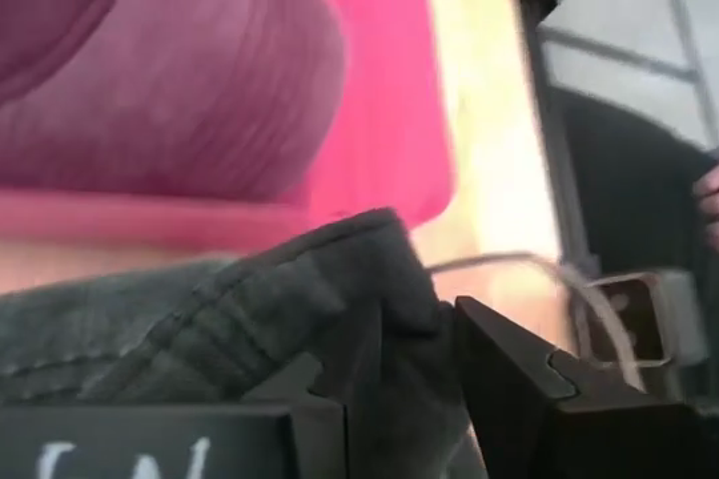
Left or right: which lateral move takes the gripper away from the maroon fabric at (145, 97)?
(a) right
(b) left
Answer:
(a)
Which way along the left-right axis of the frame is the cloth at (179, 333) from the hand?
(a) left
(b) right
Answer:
(a)
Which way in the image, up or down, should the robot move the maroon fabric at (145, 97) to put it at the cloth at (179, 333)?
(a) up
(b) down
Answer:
(b)
